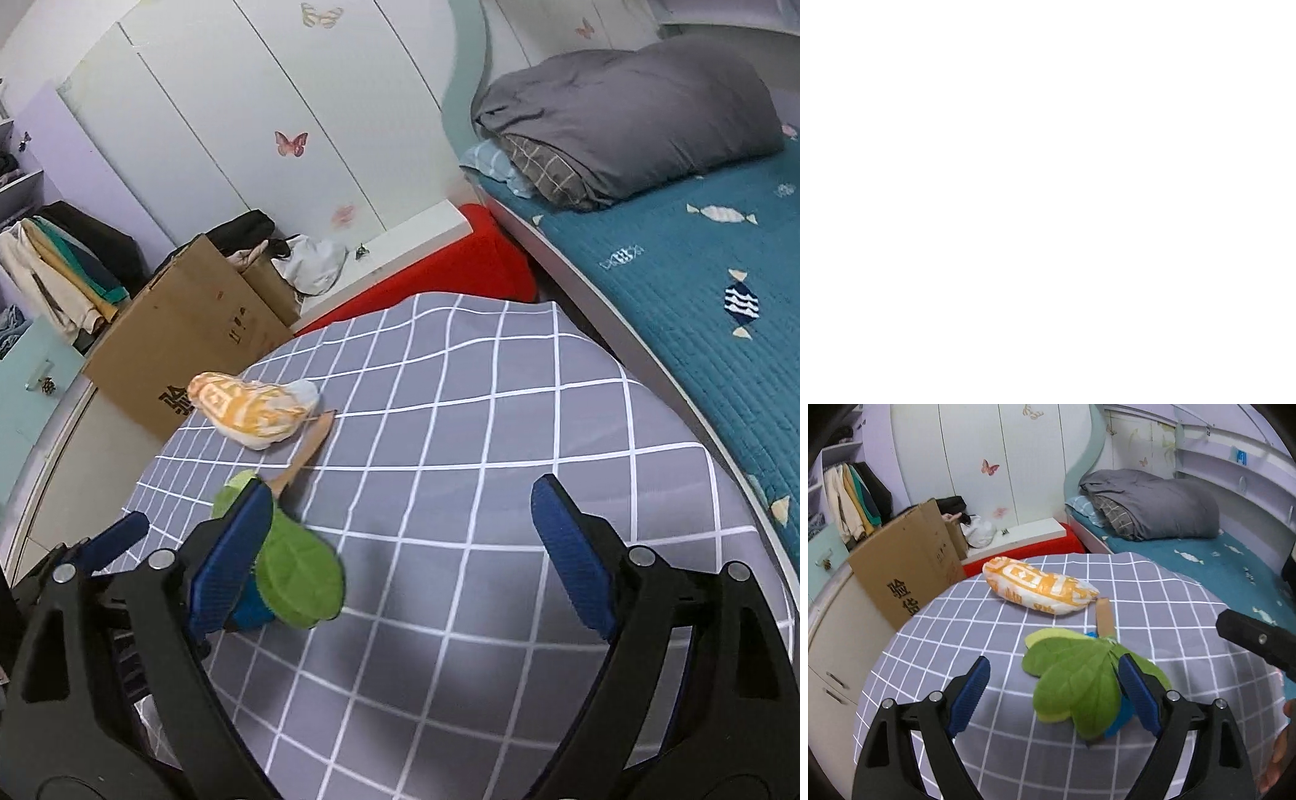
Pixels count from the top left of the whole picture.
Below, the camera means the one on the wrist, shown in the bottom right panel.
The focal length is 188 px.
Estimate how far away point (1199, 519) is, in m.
0.761
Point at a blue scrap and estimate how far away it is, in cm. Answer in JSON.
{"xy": [1119, 718], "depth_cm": 11.0}
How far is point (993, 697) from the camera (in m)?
0.147
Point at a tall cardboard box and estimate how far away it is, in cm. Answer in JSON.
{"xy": [906, 568], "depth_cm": 59.0}
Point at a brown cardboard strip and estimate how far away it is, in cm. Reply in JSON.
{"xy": [1104, 617], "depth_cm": 18.8}
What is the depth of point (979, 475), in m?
0.964
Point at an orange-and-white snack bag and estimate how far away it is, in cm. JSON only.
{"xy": [1040, 587], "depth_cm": 18.5}
